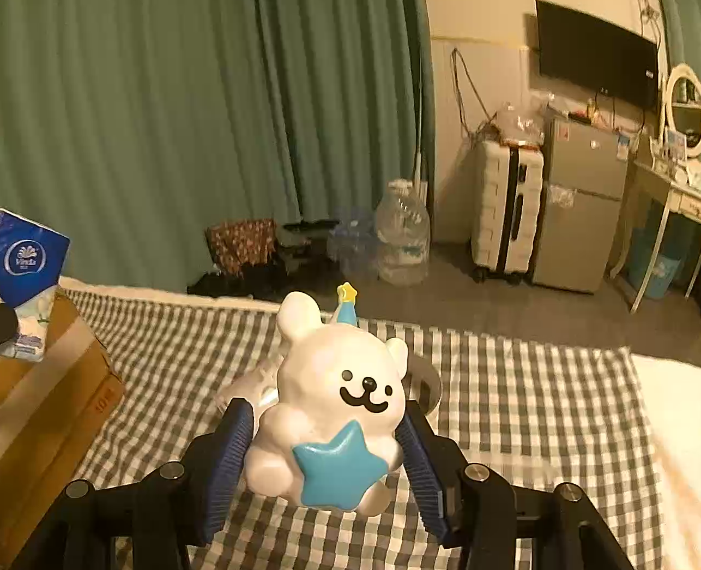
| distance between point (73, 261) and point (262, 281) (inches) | 31.3 |
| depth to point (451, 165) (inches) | 65.1 |
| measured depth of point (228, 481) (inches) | 2.9 |
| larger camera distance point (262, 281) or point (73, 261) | point (262, 281) |
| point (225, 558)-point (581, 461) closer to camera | point (225, 558) |
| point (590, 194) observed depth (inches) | 44.3 |
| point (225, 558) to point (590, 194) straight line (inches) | 62.2 |
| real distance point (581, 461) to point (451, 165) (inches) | 66.0 |
